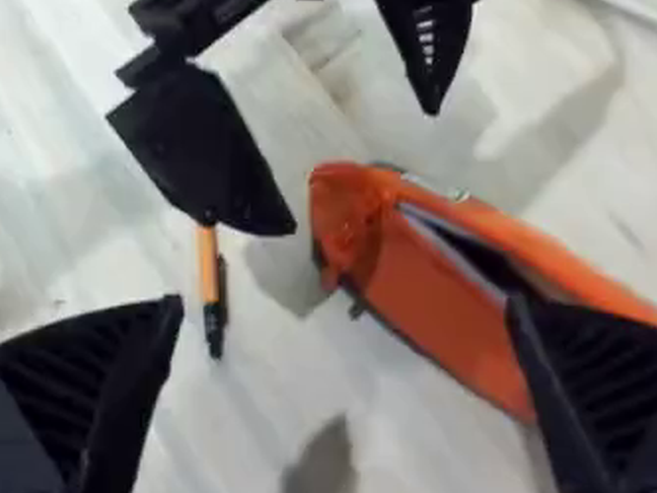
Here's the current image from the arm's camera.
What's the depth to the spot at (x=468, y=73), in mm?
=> 476mm from the camera.
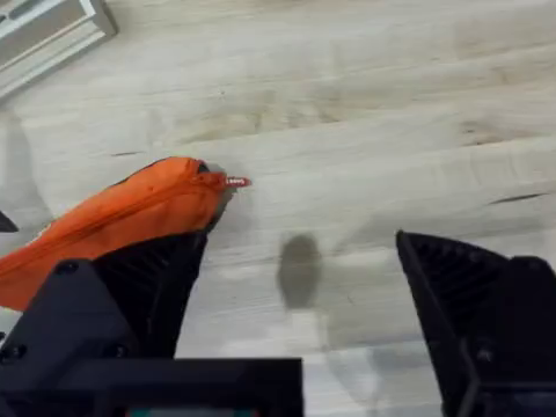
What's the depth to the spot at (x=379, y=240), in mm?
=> 415mm from the camera.
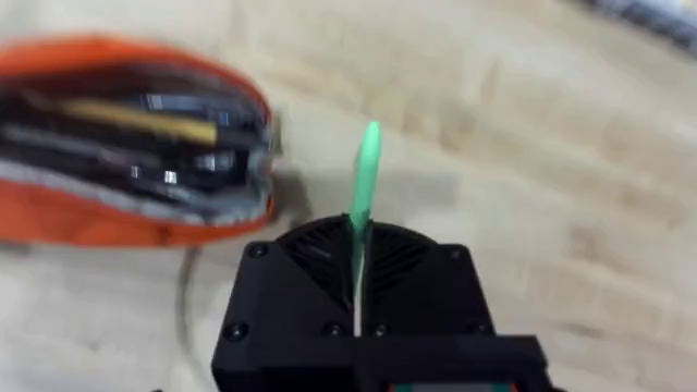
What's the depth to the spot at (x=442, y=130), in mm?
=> 326mm from the camera.
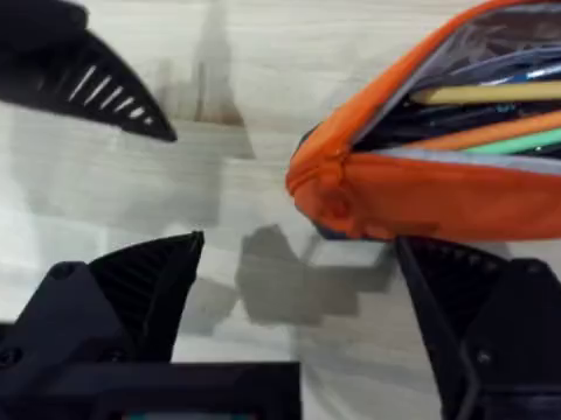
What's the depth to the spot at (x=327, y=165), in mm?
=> 213mm from the camera.
